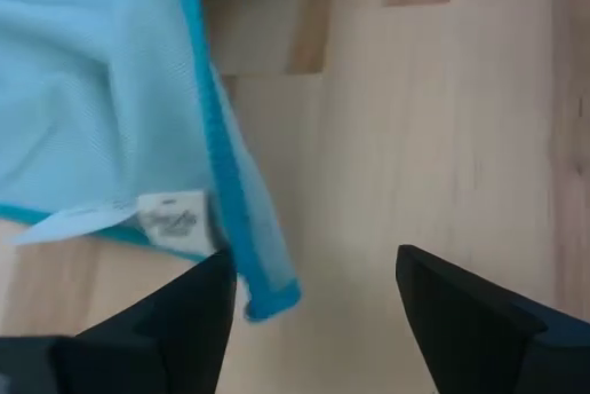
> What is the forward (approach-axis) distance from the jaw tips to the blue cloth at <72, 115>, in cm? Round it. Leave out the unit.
7
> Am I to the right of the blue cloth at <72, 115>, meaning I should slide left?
Yes
